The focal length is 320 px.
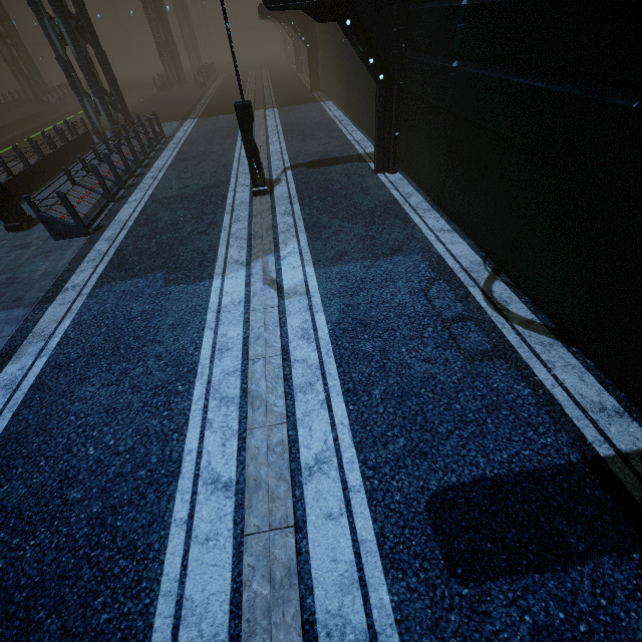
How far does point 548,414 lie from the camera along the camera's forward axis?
4.19 meters

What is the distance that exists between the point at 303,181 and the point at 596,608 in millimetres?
11357

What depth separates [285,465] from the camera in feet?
13.1

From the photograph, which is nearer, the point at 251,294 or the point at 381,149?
the point at 251,294

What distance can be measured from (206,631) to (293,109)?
23.1m

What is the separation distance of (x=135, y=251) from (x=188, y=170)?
20.6 feet

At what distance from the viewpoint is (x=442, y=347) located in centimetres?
516

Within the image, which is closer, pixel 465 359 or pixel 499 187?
pixel 465 359

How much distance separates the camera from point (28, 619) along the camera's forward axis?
3.14 m

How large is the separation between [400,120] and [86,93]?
57.8 ft

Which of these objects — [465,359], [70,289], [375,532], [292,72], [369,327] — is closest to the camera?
[375,532]

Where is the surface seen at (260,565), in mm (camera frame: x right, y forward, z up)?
(-620, 3281, -2497)

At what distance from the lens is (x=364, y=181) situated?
413 inches

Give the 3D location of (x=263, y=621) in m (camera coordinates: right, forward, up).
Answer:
(-0.53, 2.97, -2.78)

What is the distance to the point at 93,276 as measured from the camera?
302 inches

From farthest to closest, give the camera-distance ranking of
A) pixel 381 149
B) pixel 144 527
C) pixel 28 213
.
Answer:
pixel 28 213, pixel 381 149, pixel 144 527

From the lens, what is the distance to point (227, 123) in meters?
18.5

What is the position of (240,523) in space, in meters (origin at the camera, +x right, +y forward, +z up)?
(-0.91, 3.62, -2.28)

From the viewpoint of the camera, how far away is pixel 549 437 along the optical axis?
398 centimetres

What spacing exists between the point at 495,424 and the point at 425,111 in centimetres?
817

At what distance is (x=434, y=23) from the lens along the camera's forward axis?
23.0ft

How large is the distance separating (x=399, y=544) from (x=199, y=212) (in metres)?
9.75

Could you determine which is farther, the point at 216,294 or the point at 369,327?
the point at 216,294
